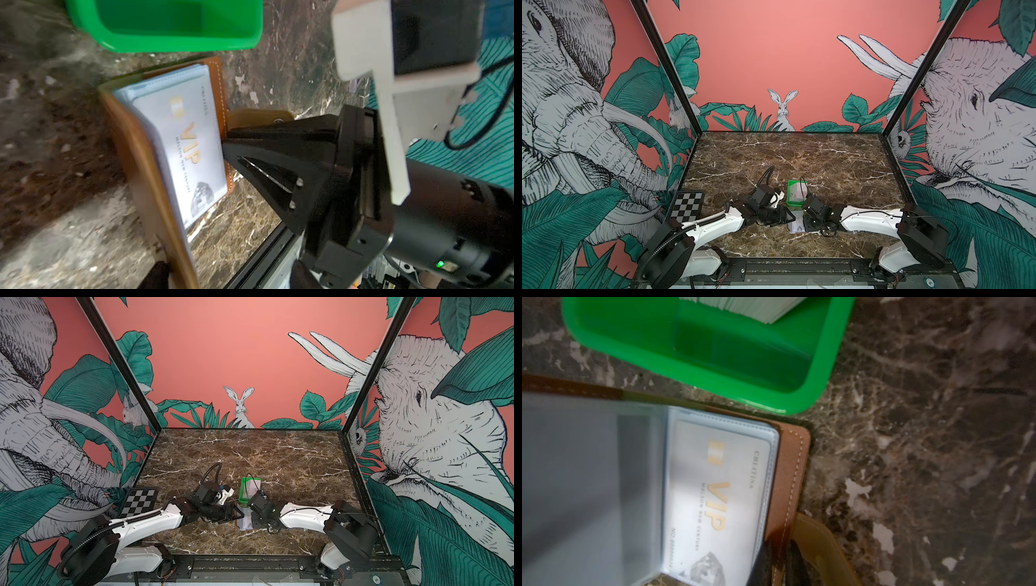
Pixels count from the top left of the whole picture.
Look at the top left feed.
Question: Is the white VIP credit card near (x=189, y=150) left or right of the gripper, and by how much? (in centimetres)
Answer: 2.2 centimetres left

Question: How much reach is still needed along the approach axis to get level with the white VIP credit card near (x=189, y=150)? (in centimetres)
Answer: around 7.1 centimetres

Question: Estimate the vertical offset, in the tool frame, from the end-effector axis to the white VIP credit card near (x=189, y=150). (in centimetres)
Answer: 1.3 centimetres up

